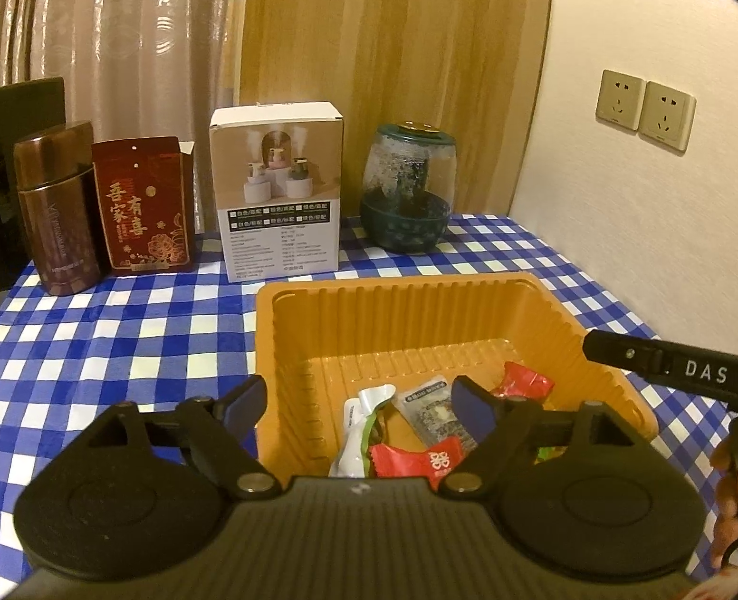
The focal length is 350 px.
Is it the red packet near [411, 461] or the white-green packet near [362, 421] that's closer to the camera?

the red packet

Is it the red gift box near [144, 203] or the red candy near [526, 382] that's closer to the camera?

the red candy

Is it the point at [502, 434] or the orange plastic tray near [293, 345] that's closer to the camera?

the point at [502, 434]

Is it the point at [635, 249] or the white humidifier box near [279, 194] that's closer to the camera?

the white humidifier box near [279, 194]

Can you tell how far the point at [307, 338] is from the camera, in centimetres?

about 29.7 cm

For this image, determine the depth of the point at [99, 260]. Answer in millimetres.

about 336 mm

